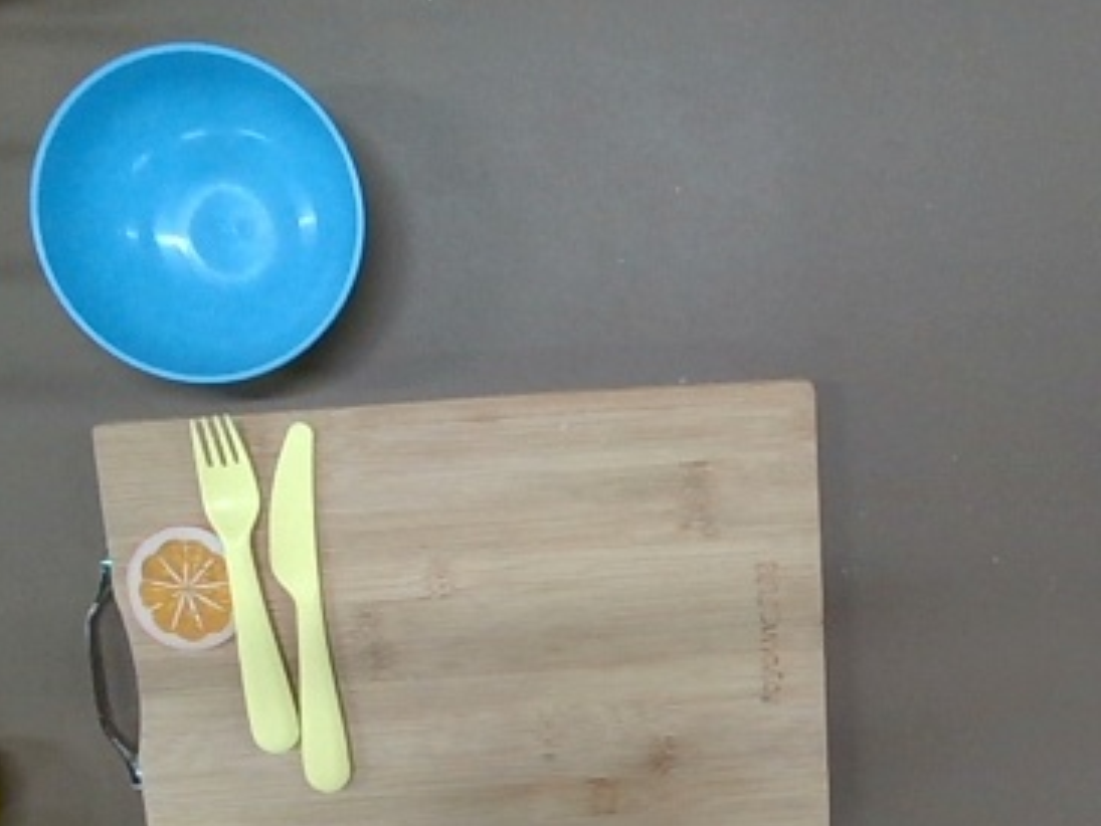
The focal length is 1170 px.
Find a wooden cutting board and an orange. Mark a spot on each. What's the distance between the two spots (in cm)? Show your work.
Wooden cutting board: at (574, 592), depth ≈ 54.5 cm
Orange: at (179, 577), depth ≈ 53.4 cm
Offset in the image plane ≈ 18.1 cm
Depth offset = 54.5 - 53.4 = 1.1 cm
Distance = sqrt(offset in the image plane^2 + depth offset^2) = sqrt(18.1^2 + 1.1^2) = 18.1 cm
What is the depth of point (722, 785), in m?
0.563
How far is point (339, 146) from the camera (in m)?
0.478
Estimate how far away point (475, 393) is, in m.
0.544
